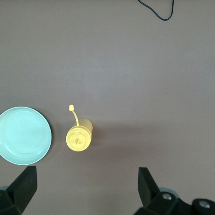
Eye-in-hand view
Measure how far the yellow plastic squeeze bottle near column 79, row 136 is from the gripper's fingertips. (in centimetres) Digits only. 26.0
